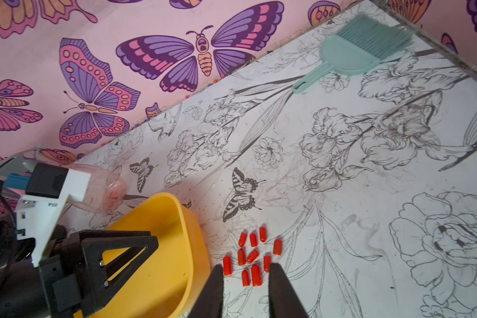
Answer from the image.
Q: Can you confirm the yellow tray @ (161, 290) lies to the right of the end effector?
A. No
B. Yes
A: A. No
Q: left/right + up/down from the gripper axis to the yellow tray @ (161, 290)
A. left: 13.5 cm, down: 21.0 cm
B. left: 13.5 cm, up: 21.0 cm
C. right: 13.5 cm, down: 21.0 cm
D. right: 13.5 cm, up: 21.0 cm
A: A. left: 13.5 cm, down: 21.0 cm
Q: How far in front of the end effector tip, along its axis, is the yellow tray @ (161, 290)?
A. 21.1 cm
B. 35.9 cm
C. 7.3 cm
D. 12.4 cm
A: D. 12.4 cm
